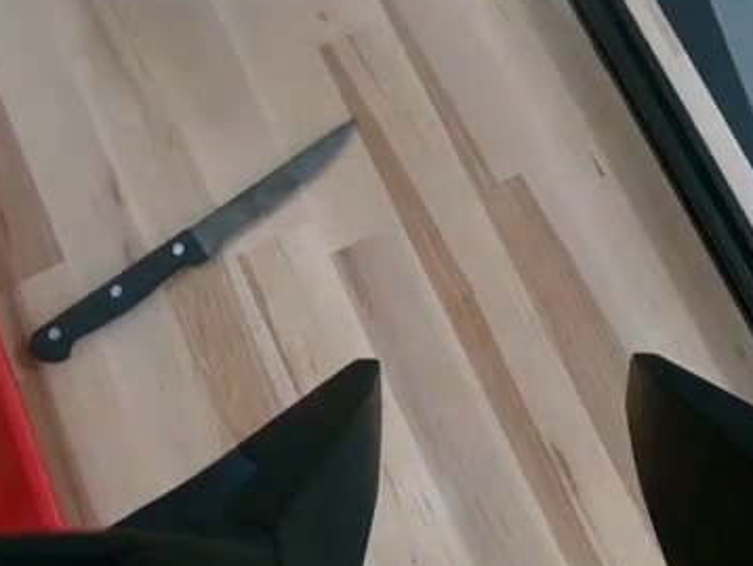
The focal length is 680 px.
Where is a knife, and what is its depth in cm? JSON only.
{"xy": [188, 251], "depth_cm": 36.6}
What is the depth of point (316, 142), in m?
0.38
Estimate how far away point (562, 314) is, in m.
0.36
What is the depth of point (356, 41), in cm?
39.0
